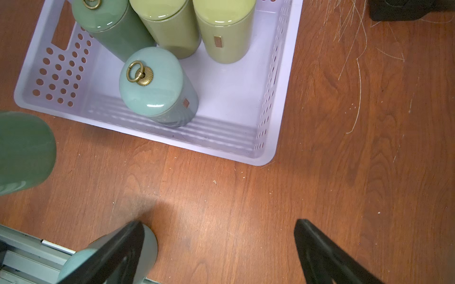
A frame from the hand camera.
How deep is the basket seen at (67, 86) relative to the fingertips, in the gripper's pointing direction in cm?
20.0cm
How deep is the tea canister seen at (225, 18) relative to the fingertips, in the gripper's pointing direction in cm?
16.1cm
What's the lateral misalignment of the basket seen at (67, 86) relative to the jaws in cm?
24.9cm left
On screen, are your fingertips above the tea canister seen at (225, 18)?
no
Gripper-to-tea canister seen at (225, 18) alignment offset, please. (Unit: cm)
0.3cm right / 12.3cm up
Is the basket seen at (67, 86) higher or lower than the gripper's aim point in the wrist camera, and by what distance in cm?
4.6cm up
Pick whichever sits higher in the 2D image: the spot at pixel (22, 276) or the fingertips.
the fingertips
